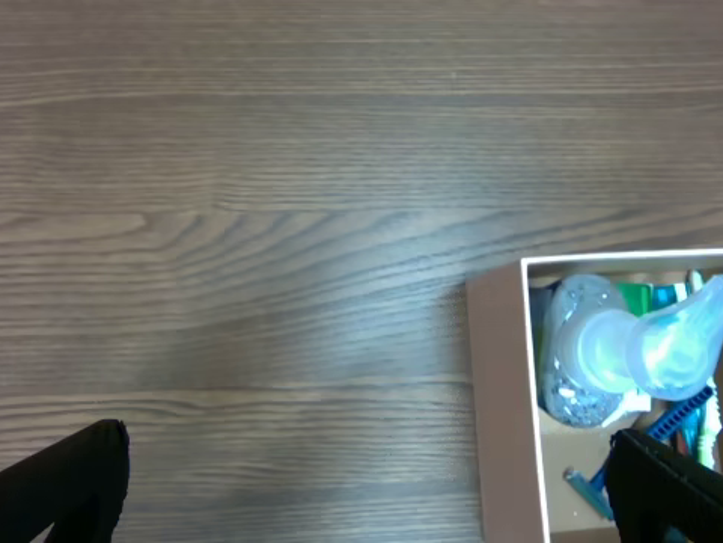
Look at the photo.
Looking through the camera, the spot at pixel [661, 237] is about 37.3 centimetres away.
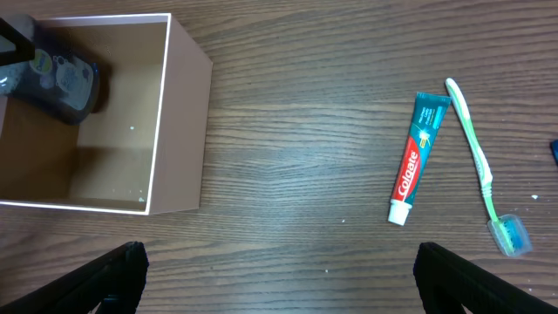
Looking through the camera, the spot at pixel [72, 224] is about 36.0 centimetres away.
